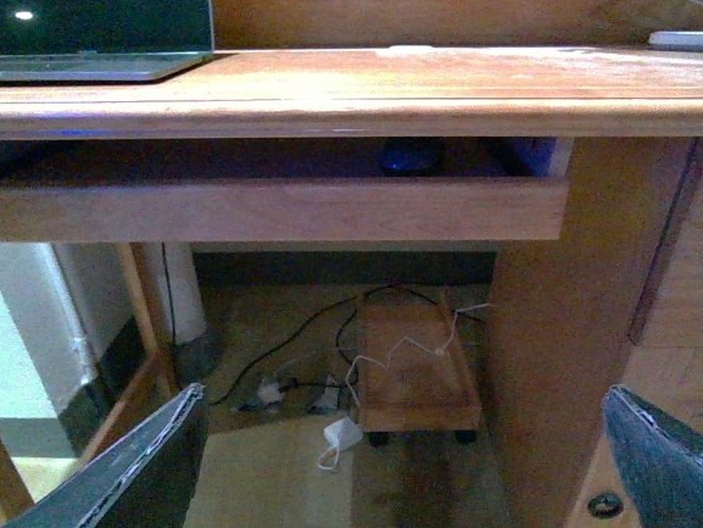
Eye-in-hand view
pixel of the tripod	can't see any tripod
pull-out tray (x, y)	(266, 210)
